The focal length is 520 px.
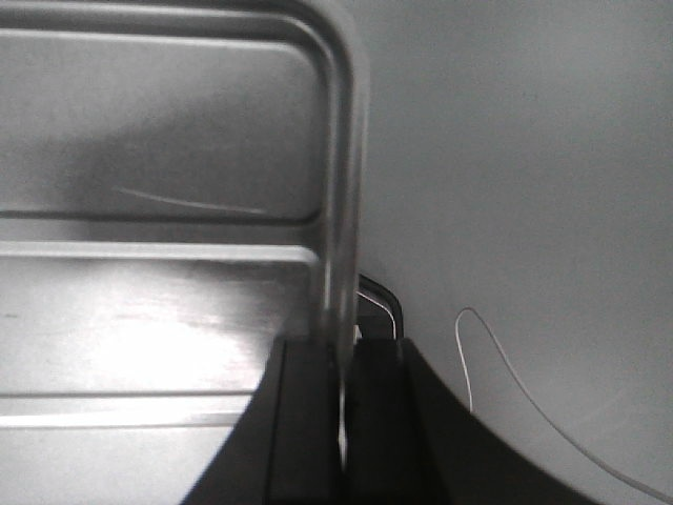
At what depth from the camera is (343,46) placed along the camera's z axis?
110mm

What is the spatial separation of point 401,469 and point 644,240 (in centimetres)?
115.8

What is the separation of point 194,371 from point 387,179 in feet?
2.969

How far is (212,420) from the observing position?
0.143 m

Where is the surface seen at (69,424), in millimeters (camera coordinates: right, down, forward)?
(-71, 50, 139)

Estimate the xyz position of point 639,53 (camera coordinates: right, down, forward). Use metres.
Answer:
(0.571, -0.342, 0.980)

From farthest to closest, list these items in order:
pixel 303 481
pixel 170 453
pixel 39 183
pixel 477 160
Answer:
pixel 477 160 → pixel 170 453 → pixel 39 183 → pixel 303 481

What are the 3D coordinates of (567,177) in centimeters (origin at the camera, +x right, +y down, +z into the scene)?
(45.2, -11.3, 101.7)

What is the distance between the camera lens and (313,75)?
0.377 ft

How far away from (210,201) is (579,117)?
1.028 meters

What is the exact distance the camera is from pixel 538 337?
1.062m

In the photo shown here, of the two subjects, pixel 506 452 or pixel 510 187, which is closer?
pixel 506 452

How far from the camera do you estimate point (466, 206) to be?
102.4cm

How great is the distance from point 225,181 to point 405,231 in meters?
0.934

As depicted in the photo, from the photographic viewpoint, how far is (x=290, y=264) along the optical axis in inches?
4.97

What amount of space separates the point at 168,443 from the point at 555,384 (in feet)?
3.573

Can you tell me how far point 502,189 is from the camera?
1.015 m

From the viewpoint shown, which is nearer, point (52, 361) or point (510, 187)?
point (52, 361)

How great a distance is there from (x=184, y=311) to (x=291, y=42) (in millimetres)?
69

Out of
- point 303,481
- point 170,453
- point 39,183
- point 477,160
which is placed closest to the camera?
point 303,481

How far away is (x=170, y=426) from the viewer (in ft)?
0.465

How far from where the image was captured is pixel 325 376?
3.89 inches
